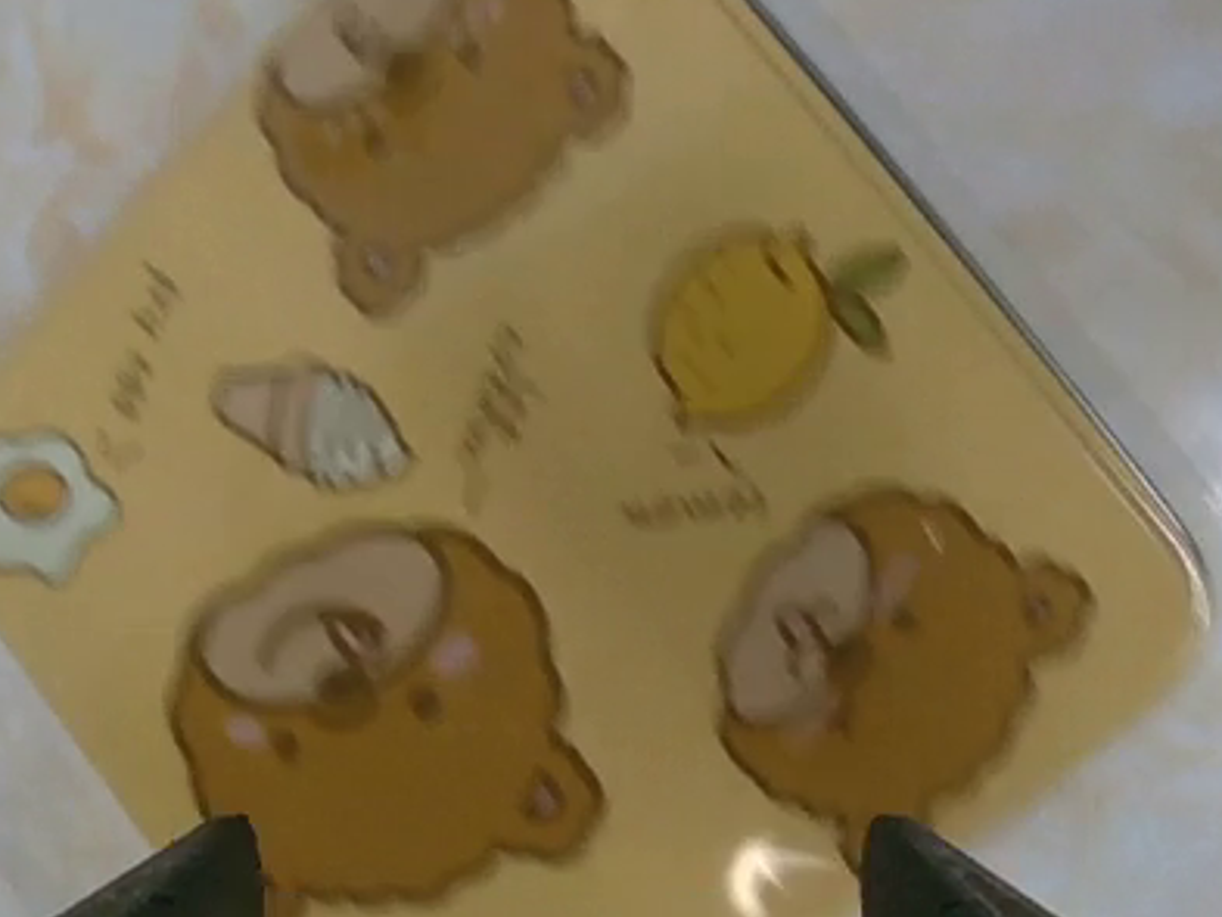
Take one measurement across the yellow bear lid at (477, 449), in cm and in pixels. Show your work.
True size ≈ 17.7 cm
Edges: (217, 116), (841, 914)
Size in the image = √((841 − 217)² + (914 − 116)²) = 1013 px
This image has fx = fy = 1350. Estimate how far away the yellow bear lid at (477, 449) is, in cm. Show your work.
Distance from the camera = focal length × true size ÷ size in the image = 1350 × 17.7 ÷ 1013 = 23.6 cm
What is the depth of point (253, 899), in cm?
14.2
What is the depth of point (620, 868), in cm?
23.7
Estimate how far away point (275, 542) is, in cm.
24.7
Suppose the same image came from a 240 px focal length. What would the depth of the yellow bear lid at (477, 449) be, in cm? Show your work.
Distance from the camera = focal length × true size ÷ size in the image = 240 × 17.7 ÷ 1013 = 4.2 cm
